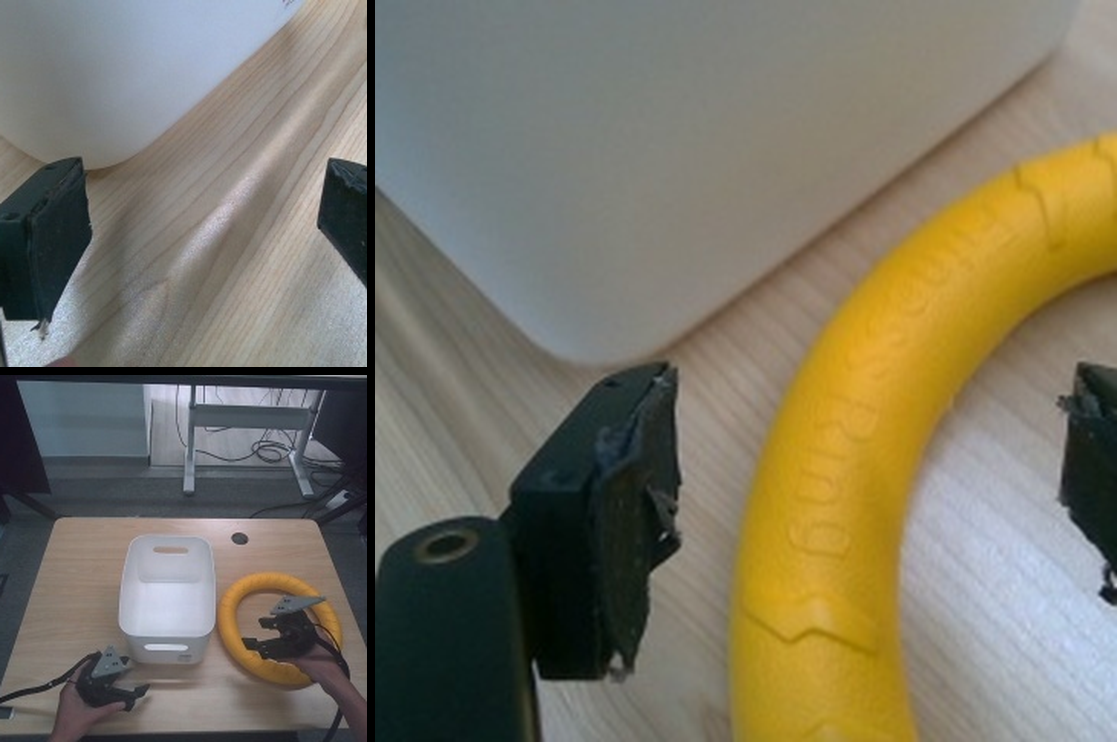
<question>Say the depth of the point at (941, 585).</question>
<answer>About 0.180 meters.</answer>
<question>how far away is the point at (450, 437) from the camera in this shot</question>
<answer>About 0.231 meters.</answer>
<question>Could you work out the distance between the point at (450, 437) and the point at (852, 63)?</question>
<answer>About 0.171 meters.</answer>
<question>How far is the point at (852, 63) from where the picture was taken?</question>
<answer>About 0.180 meters.</answer>
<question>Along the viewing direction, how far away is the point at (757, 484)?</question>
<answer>About 0.167 meters.</answer>
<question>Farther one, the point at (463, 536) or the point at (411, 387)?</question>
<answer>The point at (411, 387).</answer>
